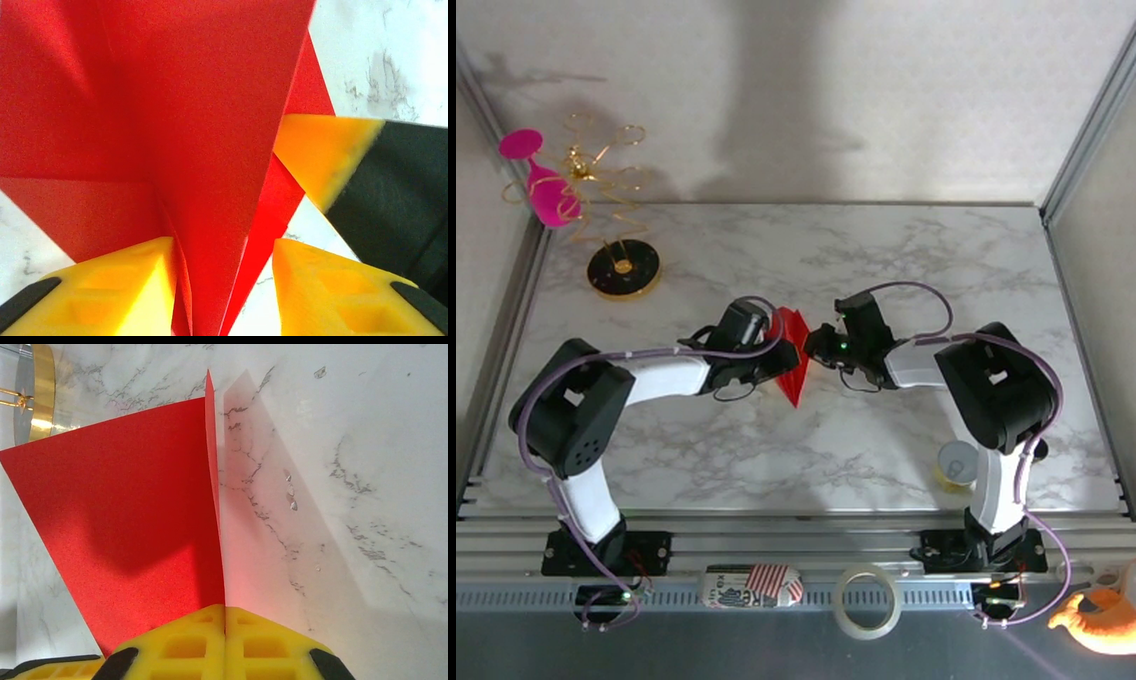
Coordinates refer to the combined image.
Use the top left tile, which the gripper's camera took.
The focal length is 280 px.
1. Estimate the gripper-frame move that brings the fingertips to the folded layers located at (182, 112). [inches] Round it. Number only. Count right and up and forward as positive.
-1, 2, 0
